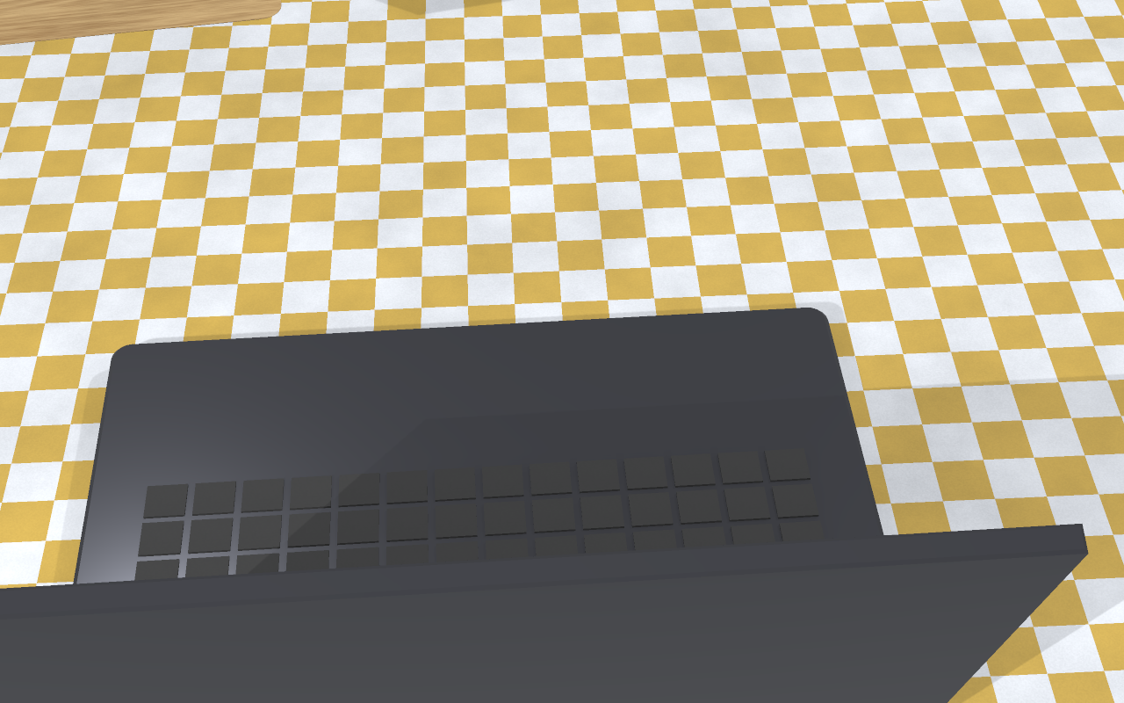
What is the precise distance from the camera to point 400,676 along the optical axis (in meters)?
0.499

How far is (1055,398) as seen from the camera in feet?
2.389

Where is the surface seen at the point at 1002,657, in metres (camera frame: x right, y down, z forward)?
(0.163, 0.113, 0.634)

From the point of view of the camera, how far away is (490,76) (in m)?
0.898

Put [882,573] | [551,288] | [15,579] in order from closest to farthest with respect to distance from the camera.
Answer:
[882,573], [15,579], [551,288]

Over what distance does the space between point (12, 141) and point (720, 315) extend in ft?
1.231

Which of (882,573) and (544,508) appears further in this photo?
(544,508)

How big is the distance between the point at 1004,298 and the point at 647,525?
21.8 centimetres

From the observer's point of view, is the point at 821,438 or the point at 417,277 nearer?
the point at 821,438

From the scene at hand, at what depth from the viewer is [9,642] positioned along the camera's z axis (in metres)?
0.441

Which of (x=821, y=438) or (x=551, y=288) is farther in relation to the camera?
(x=551, y=288)

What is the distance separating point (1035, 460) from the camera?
2.308 feet

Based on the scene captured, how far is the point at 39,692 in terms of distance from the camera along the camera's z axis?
1.599ft

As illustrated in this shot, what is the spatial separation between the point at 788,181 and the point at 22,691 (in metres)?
0.472

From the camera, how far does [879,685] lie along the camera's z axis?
55.1 centimetres

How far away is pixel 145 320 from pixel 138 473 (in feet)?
0.341

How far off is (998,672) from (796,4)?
0.441m

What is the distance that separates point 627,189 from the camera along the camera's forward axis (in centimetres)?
83.1

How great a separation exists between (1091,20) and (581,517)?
45.3cm

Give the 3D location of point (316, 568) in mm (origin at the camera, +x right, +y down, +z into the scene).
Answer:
(-93, 82, 651)

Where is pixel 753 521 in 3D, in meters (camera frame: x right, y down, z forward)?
(0.075, 0.066, 0.666)

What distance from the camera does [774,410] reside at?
27.89 inches

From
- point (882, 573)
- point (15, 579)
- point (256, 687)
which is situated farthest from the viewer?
point (15, 579)
